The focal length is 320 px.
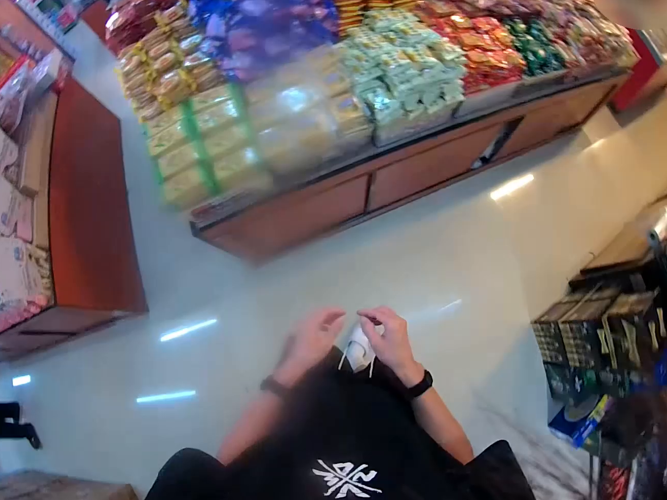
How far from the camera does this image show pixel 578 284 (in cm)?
134.0

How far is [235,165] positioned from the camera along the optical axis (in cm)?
73.7

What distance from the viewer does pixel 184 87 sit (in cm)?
67.7

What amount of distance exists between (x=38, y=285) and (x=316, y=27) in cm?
134.6

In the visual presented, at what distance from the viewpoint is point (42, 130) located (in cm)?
96.1

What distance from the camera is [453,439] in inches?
17.31

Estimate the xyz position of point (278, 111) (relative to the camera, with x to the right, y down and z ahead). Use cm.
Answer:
(-12.7, -33.6, 70.5)

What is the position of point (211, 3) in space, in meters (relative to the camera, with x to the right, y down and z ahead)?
(-0.281, -0.613, 0.561)

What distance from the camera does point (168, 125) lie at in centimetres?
67.0

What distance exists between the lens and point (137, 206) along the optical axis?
1.78 meters

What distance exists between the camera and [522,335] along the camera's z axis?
1.39m

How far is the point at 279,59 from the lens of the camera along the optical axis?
2.244 ft

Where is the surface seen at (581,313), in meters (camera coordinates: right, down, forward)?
(1.074, 0.280, 1.021)
